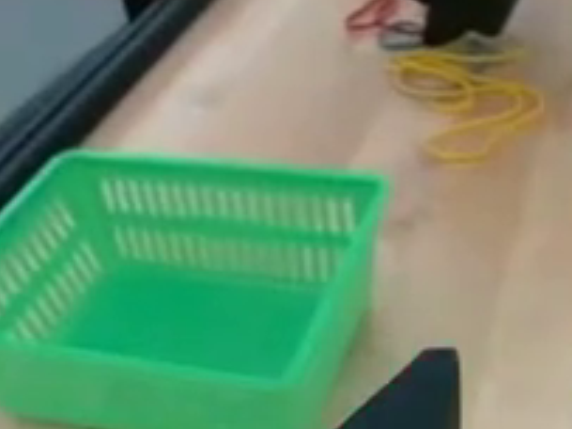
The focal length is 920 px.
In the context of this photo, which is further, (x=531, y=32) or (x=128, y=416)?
(x=531, y=32)

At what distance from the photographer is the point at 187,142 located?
0.52 metres

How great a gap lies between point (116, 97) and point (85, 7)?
2.42 meters

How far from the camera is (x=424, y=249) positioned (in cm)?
40.4

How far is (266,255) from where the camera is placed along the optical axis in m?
0.39

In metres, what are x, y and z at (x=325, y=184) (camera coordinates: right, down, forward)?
(0.017, -0.012, 0.364)

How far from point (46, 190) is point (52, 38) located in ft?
7.98

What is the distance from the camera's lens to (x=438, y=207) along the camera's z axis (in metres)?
0.43

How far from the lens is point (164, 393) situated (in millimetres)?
307

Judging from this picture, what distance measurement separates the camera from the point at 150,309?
40.6cm

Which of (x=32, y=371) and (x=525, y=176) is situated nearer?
(x=32, y=371)

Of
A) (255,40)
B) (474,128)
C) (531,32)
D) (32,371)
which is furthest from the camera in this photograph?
(255,40)

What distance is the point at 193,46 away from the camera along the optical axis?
610 mm

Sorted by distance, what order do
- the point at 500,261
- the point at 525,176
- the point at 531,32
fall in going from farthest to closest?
the point at 531,32 > the point at 525,176 > the point at 500,261

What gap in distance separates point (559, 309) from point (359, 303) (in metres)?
0.08

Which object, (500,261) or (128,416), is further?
(500,261)

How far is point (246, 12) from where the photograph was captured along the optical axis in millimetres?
640

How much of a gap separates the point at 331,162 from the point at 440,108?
7.2 centimetres

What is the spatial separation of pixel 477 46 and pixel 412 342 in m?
0.25

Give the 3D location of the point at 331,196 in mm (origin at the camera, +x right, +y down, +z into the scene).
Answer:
(19, -7, 364)

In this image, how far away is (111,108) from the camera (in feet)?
1.84

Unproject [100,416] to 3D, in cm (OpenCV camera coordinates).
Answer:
(-6.5, 7.2, 33.9)

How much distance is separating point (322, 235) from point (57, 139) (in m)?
0.20
